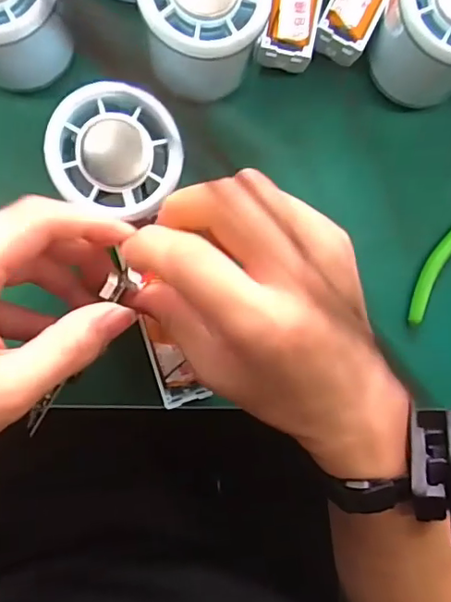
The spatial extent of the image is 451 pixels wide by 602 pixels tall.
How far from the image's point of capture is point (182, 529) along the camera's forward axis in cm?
39.5

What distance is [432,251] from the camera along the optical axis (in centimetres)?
31.5

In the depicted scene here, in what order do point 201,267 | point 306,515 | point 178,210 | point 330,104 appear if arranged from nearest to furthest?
1. point 201,267
2. point 178,210
3. point 330,104
4. point 306,515

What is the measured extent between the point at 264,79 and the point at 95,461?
0.28m

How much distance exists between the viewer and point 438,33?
9.97 inches

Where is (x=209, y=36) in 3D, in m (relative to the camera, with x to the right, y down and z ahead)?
(-0.007, -0.115, 0.247)

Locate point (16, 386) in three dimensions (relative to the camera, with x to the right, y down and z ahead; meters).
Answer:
(-0.079, 0.032, 0.212)

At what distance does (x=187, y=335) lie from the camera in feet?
0.81

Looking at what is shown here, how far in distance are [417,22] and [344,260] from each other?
115mm

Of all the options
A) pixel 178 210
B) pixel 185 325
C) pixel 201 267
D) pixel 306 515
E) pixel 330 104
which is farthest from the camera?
pixel 306 515

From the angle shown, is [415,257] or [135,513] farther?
[135,513]

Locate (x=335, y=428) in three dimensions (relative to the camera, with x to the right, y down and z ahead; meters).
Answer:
(0.048, 0.056, 0.240)

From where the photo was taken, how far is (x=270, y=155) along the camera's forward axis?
1.013 feet

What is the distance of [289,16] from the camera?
275 millimetres

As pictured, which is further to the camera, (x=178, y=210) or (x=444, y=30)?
(x=444, y=30)

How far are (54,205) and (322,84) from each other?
0.17 metres

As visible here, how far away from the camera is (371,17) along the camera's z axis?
0.28 metres

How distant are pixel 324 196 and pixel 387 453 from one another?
14.2cm

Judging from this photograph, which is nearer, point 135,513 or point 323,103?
point 323,103

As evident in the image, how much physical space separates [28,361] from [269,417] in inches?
4.06

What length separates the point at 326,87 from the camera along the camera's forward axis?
308 mm

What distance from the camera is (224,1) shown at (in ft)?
0.81

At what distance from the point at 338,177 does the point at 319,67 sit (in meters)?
0.06
